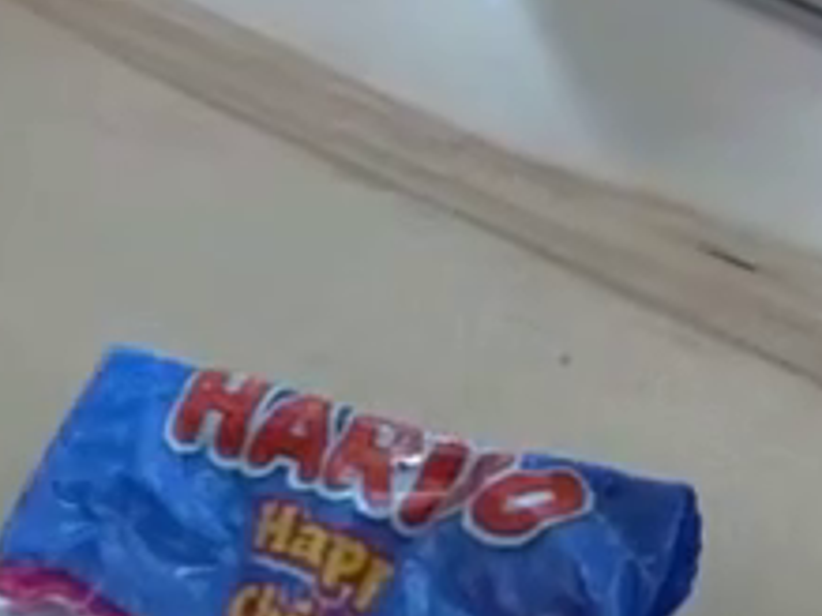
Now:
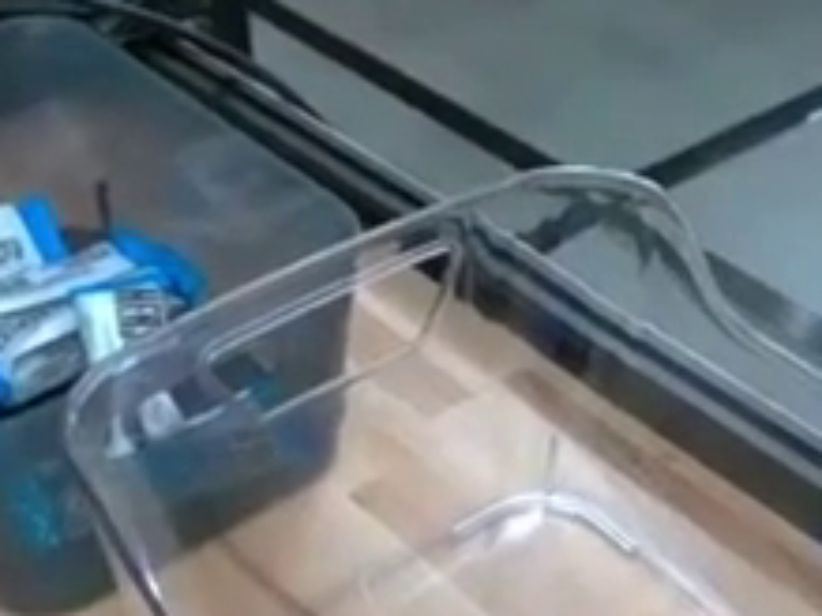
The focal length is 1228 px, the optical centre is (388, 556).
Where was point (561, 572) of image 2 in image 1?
out of view
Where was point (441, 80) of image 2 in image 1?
out of view
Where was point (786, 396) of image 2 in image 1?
out of view
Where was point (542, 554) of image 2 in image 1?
out of view
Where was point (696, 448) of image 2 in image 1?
out of view
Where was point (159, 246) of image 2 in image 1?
out of view
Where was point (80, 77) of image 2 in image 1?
out of view
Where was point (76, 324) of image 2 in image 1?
out of view
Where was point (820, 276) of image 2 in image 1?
out of view
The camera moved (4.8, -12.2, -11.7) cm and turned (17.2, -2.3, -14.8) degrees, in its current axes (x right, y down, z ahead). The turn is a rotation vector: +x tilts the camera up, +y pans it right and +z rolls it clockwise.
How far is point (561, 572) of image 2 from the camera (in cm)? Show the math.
In image 1: out of view, so can't triangulate
Estimated depth ≈ 36.7 cm
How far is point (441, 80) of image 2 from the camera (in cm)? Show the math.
In image 1: out of view, so can't triangulate
Estimated depth ≈ 232.1 cm
